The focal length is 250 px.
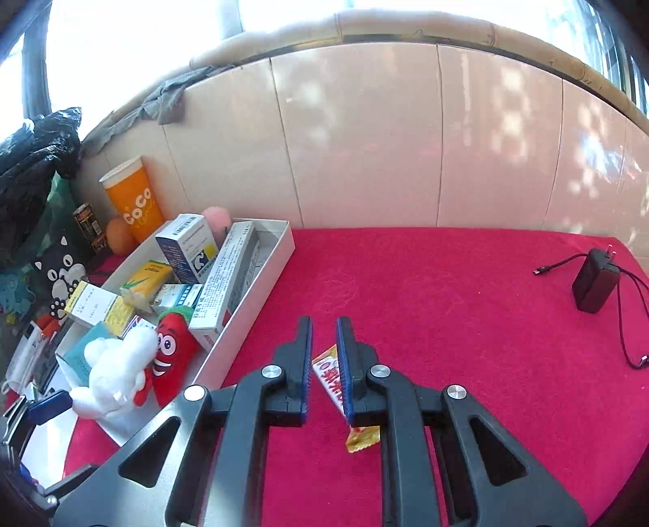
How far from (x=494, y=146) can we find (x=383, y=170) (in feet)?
0.52

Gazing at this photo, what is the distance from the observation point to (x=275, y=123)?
28.3cm

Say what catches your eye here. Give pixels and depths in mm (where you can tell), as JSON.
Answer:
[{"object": "red chili toy", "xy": [170, 348], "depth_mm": 186}, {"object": "yellow snack bar", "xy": [329, 378]}]

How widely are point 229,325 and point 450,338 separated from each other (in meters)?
0.20

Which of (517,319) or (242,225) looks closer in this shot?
(517,319)

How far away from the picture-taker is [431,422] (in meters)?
0.06

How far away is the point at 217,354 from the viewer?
0.19 m

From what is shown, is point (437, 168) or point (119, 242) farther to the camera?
point (119, 242)

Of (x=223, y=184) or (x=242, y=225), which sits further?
(x=223, y=184)

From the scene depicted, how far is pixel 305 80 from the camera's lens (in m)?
0.24

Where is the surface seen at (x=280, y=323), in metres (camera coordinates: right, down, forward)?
(-0.041, 0.058, 0.241)

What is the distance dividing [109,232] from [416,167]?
1.801 feet

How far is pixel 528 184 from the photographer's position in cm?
25.4

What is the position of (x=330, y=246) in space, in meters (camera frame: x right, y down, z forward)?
(0.012, -0.025, 0.327)

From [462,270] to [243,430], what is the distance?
0.894 feet

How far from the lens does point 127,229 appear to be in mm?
375

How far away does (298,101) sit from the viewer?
0.26 metres

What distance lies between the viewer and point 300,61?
225mm
